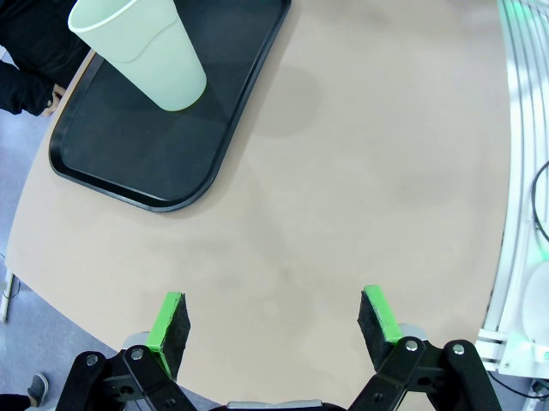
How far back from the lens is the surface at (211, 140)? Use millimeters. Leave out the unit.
313
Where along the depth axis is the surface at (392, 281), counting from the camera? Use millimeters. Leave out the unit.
262
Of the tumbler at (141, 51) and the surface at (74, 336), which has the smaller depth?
tumbler at (141, 51)
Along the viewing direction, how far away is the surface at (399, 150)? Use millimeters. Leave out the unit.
286
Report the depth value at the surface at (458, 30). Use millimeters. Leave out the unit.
306
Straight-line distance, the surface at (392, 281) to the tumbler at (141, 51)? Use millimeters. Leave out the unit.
296
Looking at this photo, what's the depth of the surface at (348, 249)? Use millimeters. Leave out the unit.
274
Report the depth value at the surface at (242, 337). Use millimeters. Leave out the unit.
271
